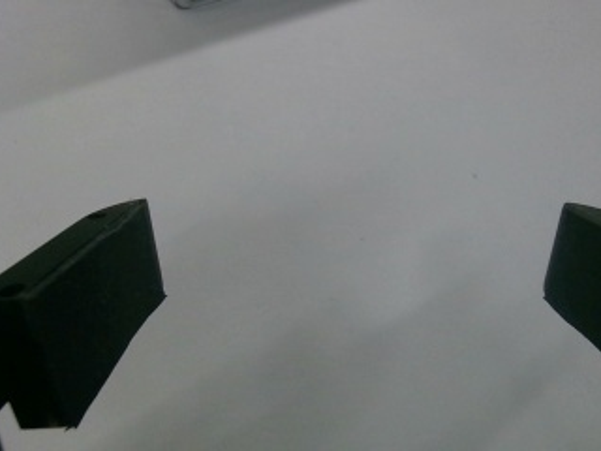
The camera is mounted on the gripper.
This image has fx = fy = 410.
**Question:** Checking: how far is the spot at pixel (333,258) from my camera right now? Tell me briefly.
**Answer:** About 6.0 inches from the camera.

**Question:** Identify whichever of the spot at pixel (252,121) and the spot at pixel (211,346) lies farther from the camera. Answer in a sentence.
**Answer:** I'd go with the spot at pixel (252,121).

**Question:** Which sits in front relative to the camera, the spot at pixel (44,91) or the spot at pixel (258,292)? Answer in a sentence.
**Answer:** The spot at pixel (258,292) is the nearer one.

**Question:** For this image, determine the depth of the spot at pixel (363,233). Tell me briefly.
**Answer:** Maybe 6.2 inches.

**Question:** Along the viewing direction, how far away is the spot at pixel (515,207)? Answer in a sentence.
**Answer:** I'd say 6.4 inches.

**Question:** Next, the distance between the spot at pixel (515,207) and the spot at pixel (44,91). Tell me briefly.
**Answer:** About 9.2 inches.

